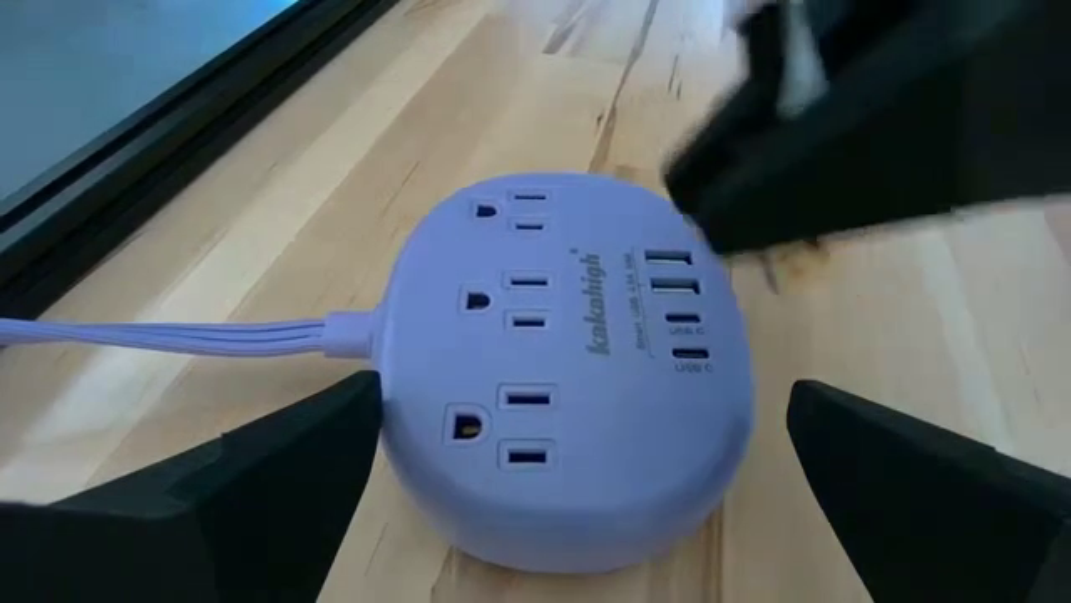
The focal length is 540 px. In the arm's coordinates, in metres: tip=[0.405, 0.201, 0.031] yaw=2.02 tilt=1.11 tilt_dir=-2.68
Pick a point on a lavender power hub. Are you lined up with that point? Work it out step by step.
Lavender power hub: pixel (553, 360)
Where the gripper would land if lowered vertically: (589, 402)
Gap right in the picture ≈ -0.007 m
Gap up in the picture ≈ 0.009 m
Picture right, in the arm's axes = (cos(yaw), sin(yaw)) = (cos(2.02), sin(2.02)) = (-0.434, 0.901)
Picture up, in the arm's axes = (-sin(yaw), cos(yaw)) = (-0.901, -0.434)
Move = gap right * picture right + gap up * picture up = -0.007 * (-0.434, 0.901) + 0.009 * (-0.901, -0.434) = (-0.005, -0.010) m
Target = tip + move = (0.405, 0.201) + (-0.005, -0.010) = (0.400, 0.191) m
Distance to move = sqrt((-0.005)^2 + (-0.010)^2) = 0.011 m
Lined up (within 0.02 m)? 0.011 < 0.02, so yes
